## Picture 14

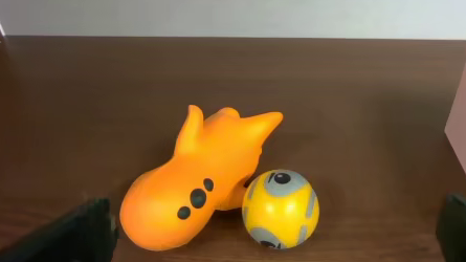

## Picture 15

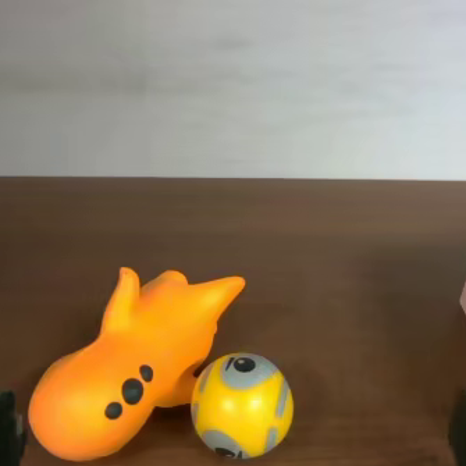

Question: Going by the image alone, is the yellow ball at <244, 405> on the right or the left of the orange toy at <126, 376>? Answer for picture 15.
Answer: right

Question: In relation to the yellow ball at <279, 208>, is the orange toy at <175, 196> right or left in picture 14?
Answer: left

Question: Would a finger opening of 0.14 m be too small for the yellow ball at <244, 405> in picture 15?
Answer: no

